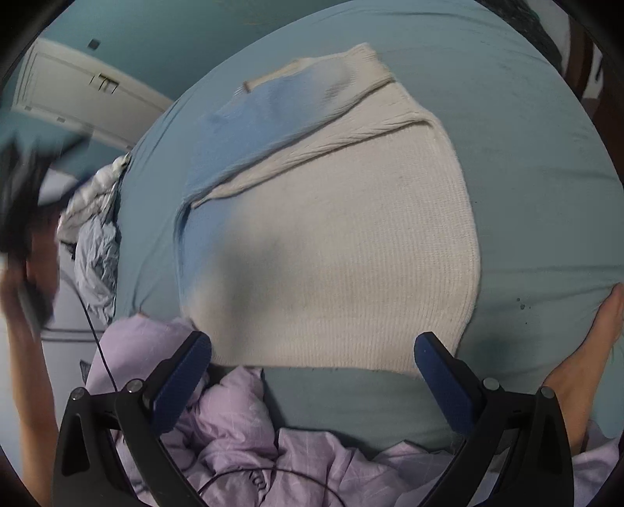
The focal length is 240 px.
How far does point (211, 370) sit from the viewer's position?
0.283m

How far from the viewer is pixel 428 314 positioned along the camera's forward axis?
0.580ft

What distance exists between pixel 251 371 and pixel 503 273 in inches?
10.65

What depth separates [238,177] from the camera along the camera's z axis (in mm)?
281

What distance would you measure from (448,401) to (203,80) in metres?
0.691

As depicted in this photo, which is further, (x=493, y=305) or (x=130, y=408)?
(x=493, y=305)

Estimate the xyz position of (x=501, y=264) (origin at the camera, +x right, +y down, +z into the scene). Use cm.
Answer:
(15.2, -0.2, 15.2)

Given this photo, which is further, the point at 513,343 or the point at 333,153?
the point at 333,153

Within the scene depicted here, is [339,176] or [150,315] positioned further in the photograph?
[150,315]

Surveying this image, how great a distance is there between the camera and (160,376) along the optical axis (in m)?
0.065

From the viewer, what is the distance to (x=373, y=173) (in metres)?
0.208

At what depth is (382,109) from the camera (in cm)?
20.5

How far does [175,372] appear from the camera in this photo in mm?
70

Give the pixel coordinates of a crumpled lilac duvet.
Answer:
(254,440)

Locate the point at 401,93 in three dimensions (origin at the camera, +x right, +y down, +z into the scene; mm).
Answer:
(94, -186, 196)

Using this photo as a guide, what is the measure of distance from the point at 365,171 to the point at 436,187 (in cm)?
6.9

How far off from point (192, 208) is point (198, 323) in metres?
0.167

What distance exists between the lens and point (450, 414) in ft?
0.214
